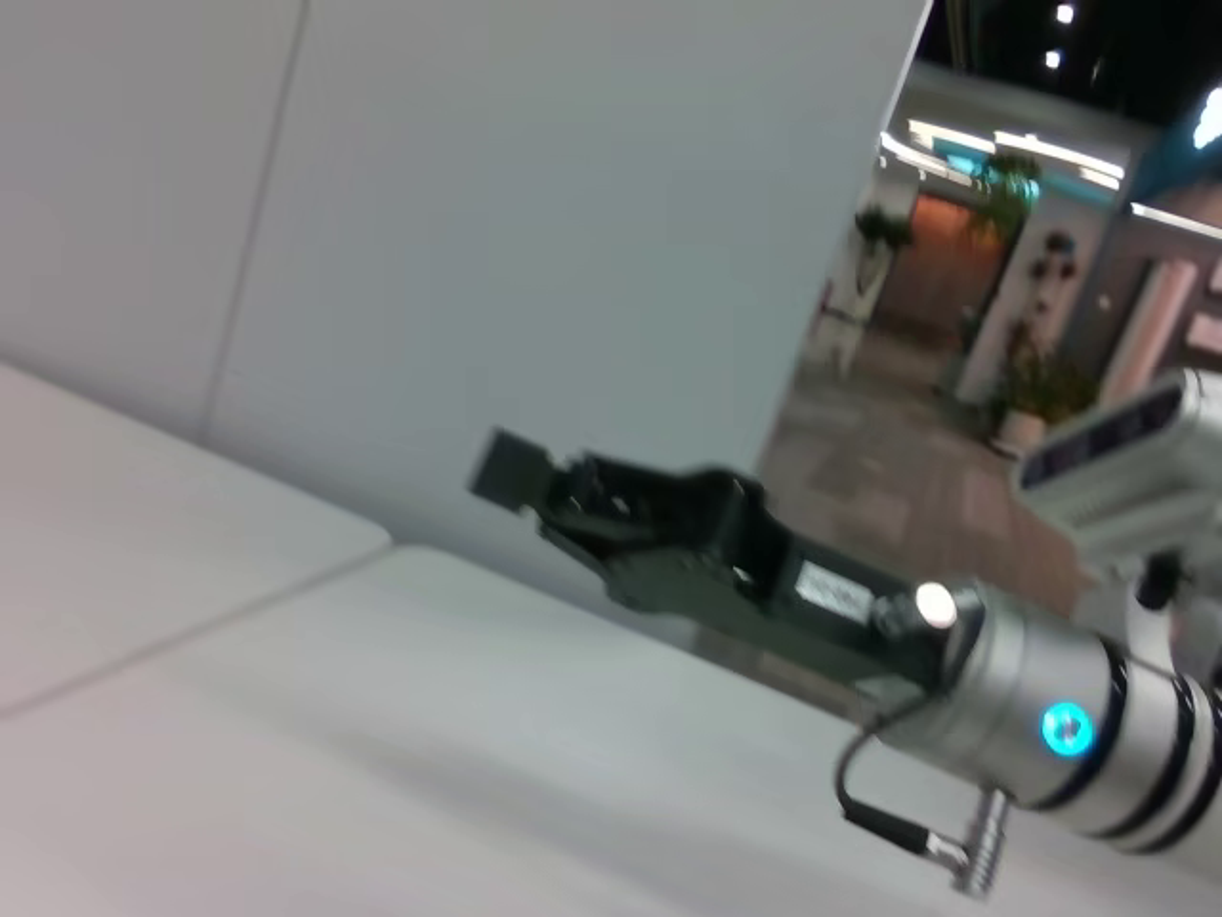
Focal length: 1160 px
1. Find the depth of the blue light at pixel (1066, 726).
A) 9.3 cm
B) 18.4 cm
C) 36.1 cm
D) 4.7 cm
C) 36.1 cm
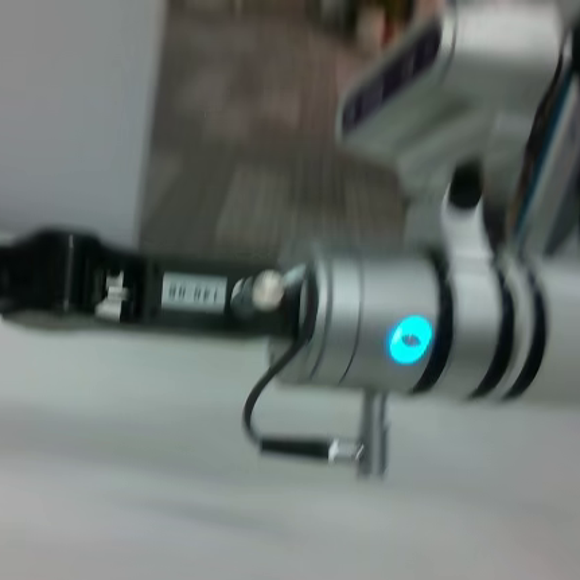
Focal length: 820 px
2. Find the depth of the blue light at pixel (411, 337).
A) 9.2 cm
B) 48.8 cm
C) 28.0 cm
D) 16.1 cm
C) 28.0 cm
